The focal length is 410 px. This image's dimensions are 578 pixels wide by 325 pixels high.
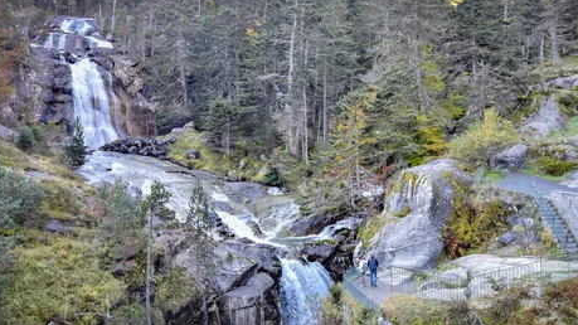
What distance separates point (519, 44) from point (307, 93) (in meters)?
19.8

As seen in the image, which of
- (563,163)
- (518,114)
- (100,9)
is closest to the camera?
(563,163)

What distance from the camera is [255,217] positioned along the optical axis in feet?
90.1

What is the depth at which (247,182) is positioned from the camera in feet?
115

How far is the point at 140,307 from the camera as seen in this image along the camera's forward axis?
51.3 feet

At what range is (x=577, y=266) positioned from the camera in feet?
38.4

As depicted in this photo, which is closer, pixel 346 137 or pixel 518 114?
pixel 346 137

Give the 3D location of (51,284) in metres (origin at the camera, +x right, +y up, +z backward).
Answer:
(-8.43, -4.32, -14.90)

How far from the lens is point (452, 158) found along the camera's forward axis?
22204mm

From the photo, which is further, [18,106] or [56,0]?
[56,0]

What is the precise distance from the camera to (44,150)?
2822 centimetres

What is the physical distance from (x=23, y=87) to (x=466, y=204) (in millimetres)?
43970

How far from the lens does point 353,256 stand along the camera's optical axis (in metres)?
20.8

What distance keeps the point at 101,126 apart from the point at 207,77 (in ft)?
41.1

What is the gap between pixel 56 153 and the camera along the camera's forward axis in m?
30.1

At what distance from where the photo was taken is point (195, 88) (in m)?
50.1

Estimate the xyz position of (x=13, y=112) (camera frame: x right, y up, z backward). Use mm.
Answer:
(-23976, 4327, -36901)

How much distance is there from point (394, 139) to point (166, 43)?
36.0 metres

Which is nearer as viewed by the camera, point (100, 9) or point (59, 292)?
point (59, 292)

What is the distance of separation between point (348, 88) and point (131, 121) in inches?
987

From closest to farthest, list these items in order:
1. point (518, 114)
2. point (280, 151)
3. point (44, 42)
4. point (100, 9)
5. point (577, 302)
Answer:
point (577, 302) → point (518, 114) → point (280, 151) → point (44, 42) → point (100, 9)

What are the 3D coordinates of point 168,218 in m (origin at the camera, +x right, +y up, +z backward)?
(-5.23, -2.44, -17.99)

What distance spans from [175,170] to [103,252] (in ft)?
64.3
